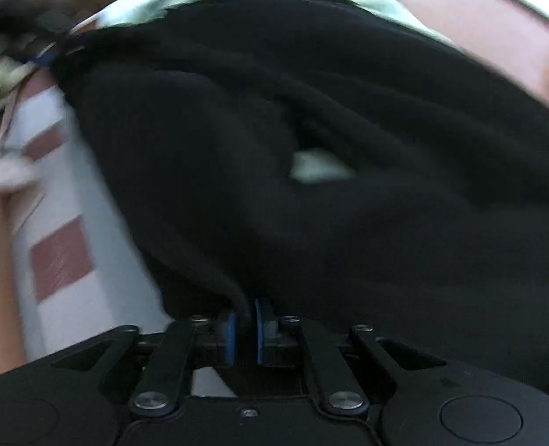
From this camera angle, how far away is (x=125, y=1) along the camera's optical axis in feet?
1.53

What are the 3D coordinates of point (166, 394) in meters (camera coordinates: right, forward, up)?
(-0.021, 0.056, -0.034)

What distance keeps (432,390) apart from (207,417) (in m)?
0.05

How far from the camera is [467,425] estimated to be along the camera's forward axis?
1.77 inches

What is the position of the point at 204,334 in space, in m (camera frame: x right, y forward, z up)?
(-0.021, 0.095, -0.034)

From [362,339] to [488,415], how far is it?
0.04m

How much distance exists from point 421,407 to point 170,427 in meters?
0.05

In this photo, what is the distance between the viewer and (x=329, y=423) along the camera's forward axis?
0.168 feet

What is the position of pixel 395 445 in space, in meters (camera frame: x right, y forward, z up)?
(0.021, 0.044, -0.037)

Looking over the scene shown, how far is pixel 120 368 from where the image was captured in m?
0.07

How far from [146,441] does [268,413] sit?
0.02 metres

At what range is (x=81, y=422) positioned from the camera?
0.141ft

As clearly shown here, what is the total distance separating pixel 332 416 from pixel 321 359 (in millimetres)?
20

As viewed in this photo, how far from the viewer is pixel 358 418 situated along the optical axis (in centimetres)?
5.3

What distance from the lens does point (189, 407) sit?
5.4cm

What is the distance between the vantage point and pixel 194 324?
95mm

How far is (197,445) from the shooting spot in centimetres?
4.4
